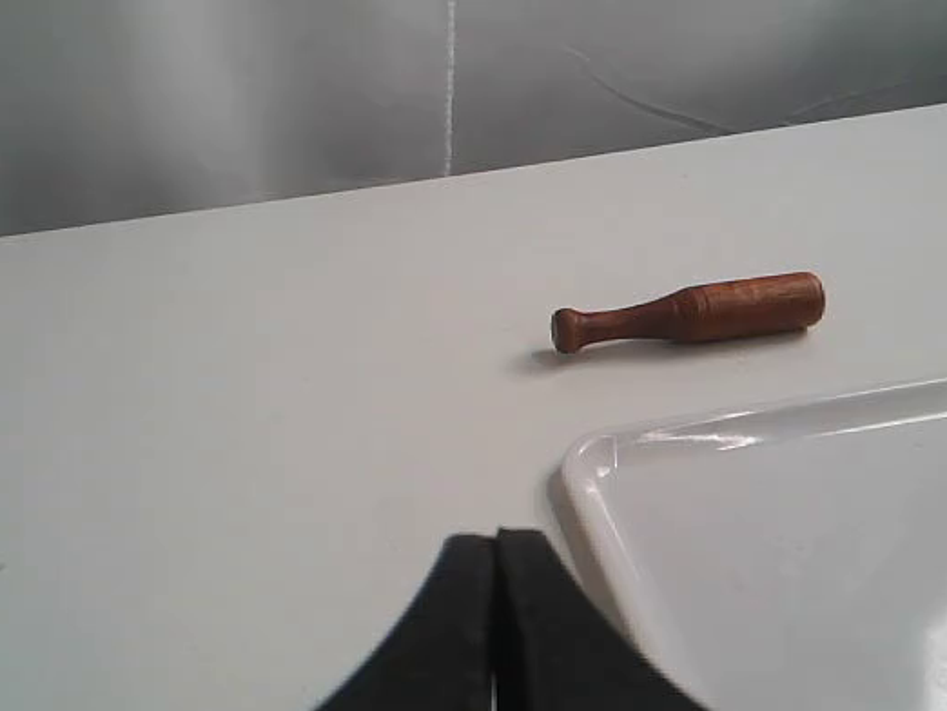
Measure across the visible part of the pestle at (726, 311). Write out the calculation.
Real size ~ 13.2 cm
Edges: (551, 334), (825, 299)
Size in pixels = sqrt((825 - 551)**2 + (334 - 299)**2) = 276 px
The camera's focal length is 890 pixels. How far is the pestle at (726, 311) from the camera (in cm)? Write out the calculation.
Depth = focal length * real size / size in pixels = 890 * 13.2 / 276 = 42.6 cm
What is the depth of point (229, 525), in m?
0.41
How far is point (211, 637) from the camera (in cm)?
36.4
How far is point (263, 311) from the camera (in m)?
0.53
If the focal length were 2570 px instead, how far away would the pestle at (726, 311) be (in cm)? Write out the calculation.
Depth = focal length * real size / size in pixels = 2570 * 13.2 / 276 = 122.9 cm
